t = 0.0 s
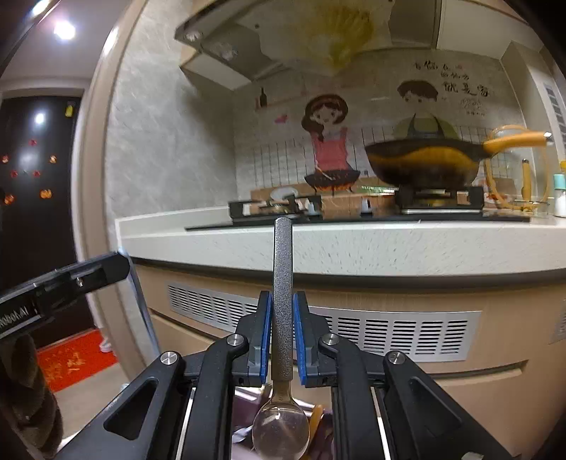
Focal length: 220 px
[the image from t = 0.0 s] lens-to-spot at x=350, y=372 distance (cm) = 6
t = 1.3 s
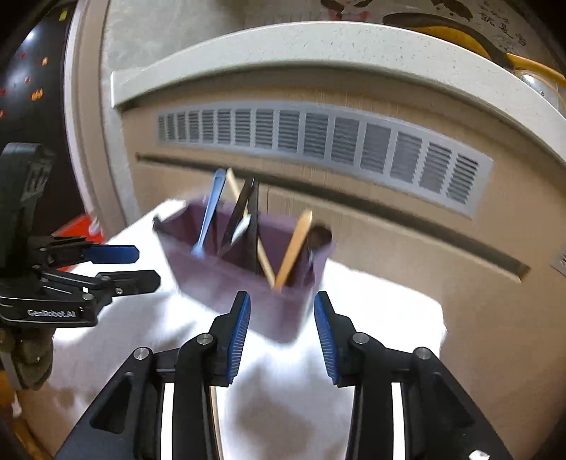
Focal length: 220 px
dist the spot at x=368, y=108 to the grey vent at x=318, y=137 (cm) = 7
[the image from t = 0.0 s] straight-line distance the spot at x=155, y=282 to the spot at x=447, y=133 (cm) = 105
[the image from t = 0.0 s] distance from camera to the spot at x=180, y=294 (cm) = 43
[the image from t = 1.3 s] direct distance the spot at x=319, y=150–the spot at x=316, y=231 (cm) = 12
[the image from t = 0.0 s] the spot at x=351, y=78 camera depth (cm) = 67
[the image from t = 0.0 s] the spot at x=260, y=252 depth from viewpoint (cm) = 28
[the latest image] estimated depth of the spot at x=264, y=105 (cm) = 26
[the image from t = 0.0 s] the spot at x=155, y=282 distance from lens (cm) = 48
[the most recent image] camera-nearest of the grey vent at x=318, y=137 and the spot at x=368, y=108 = spot at x=368, y=108
